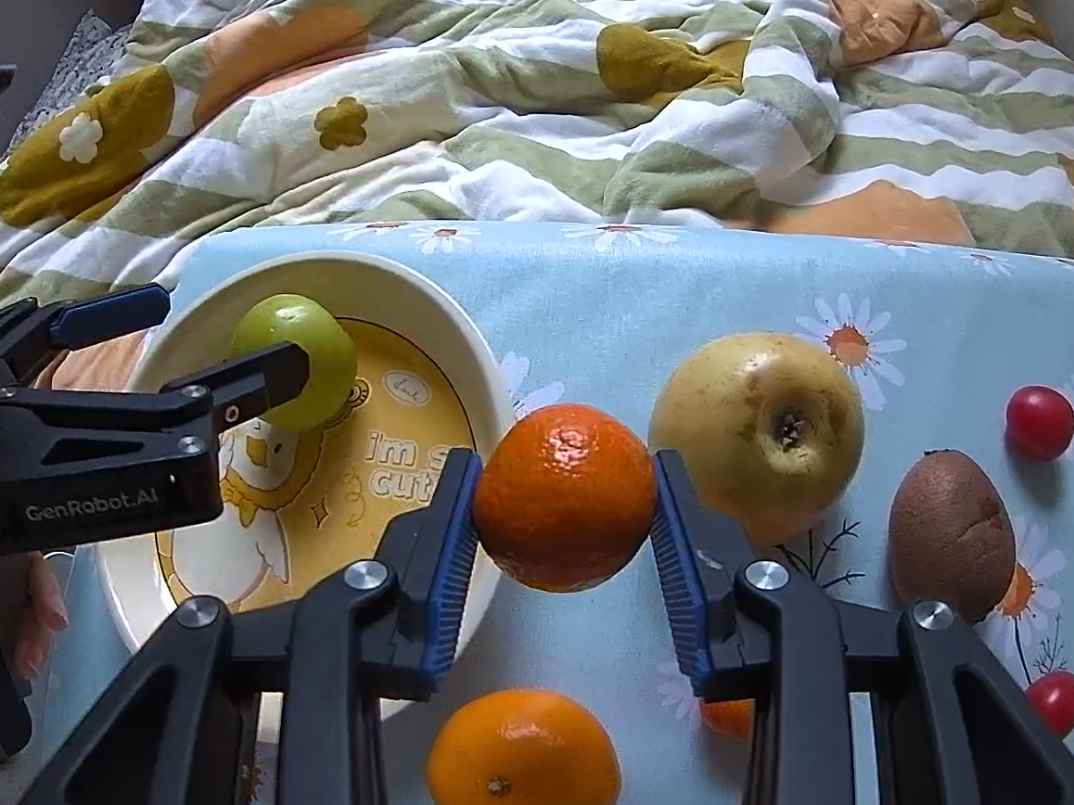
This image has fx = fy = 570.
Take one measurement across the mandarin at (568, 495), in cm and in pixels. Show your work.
Real size ≈ 3.8 cm
Endpoints: (515, 581), (617, 419)
Size in pixels = √((617 - 515)² + (581 - 419)²) = 191 px
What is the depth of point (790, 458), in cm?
14.9
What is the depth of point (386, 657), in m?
0.066
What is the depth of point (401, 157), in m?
0.577
